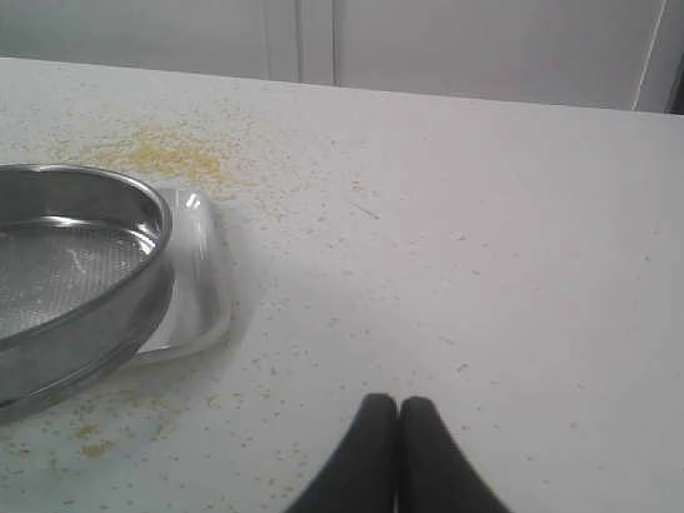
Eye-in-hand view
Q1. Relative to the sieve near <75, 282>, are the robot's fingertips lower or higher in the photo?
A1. lower

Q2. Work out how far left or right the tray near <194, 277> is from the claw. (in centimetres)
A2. 13 left

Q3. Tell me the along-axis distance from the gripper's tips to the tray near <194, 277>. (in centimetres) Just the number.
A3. 29

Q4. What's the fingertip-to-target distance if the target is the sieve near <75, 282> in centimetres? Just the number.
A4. 34

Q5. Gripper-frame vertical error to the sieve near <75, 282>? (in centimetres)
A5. 7 down

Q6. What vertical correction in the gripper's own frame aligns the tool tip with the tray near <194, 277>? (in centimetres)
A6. 7 down

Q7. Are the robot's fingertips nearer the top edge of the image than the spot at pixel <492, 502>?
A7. yes

